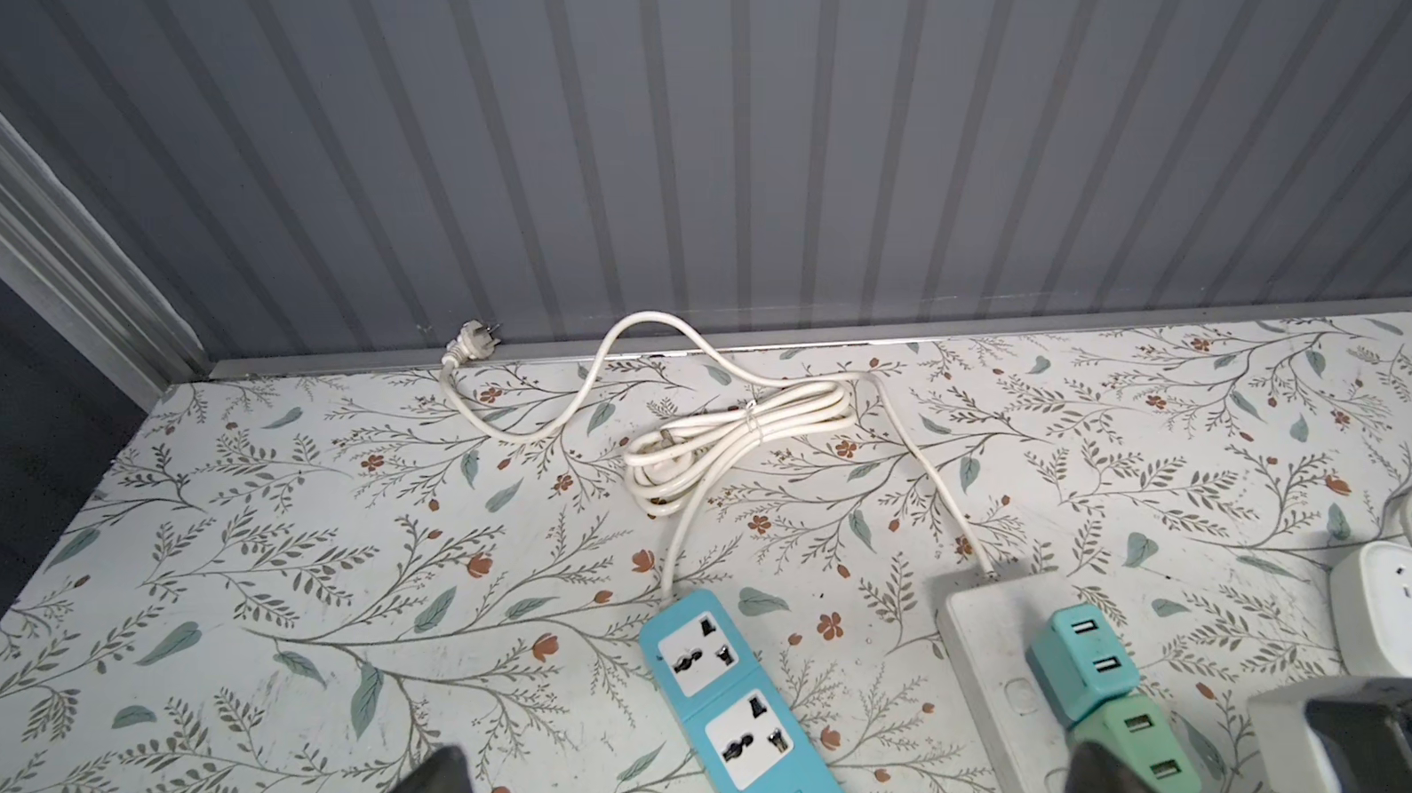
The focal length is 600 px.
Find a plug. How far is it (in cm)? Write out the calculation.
Position in the image: (1077, 656)
Endpoints: (1039, 683), (1118, 637)
Apparent size = √((1118 - 1039)² + (683 - 637)²) = 91 px
Actual size ≈ 4.6 cm
Depth = focal length · actual size / apparent size = 600 · 4.6 / 91 = 30.3 cm
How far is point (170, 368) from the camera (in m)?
0.501
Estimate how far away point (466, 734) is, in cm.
32.9
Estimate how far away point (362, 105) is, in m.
0.399
